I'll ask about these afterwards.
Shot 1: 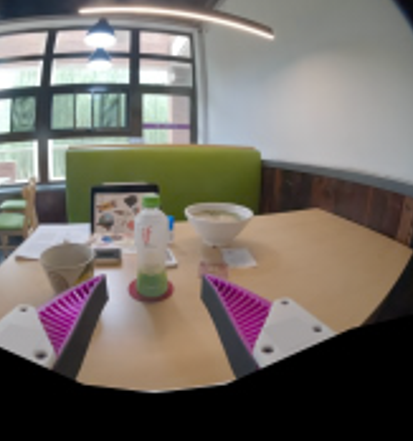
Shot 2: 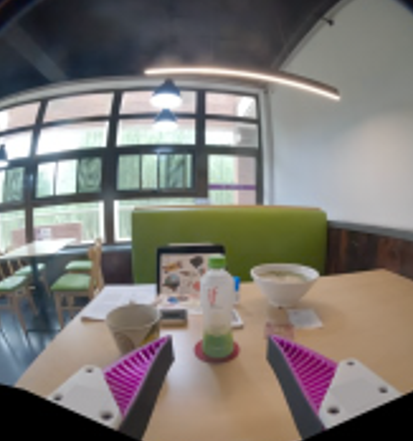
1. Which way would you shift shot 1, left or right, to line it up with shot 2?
right
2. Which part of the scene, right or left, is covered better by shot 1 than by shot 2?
right
